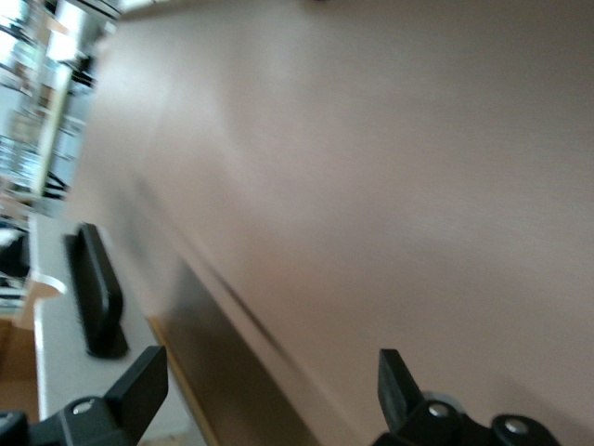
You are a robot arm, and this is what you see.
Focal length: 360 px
To grasp the handle seen at <92, 287>, the jaws have to slide left.
The along-axis distance from the fingertips to the handle seen at <92, 287> works out to 17 centimeters.
